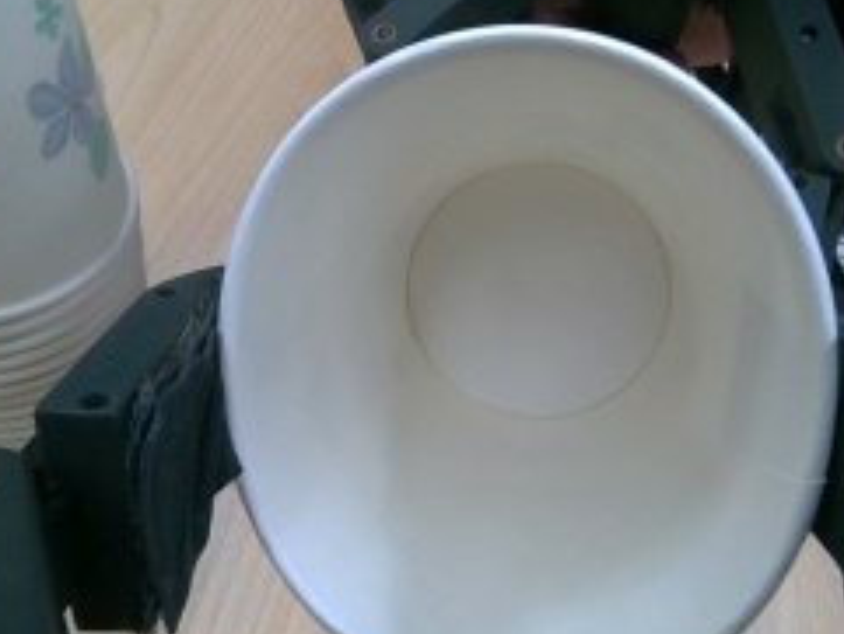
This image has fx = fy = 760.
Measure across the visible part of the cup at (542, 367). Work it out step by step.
Actual size ≈ 6.7 cm
Edges: (225, 367), (831, 367)
Size in the image = 831 − 225 = 606 px
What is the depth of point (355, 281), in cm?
11.4
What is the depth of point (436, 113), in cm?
9.3
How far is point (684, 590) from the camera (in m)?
0.087
